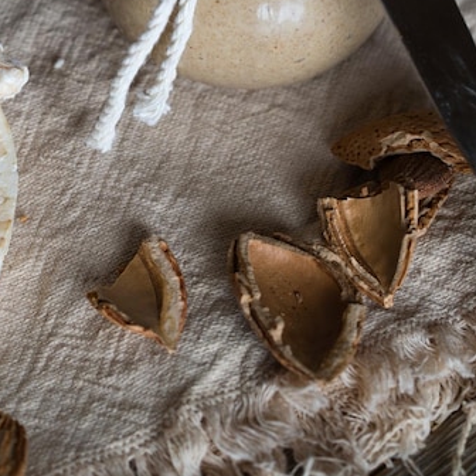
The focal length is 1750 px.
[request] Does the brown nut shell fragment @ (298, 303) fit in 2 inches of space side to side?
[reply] yes
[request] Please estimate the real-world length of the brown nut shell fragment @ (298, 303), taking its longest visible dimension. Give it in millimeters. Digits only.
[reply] 36
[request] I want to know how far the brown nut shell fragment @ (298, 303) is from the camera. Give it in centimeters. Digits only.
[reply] 37.8
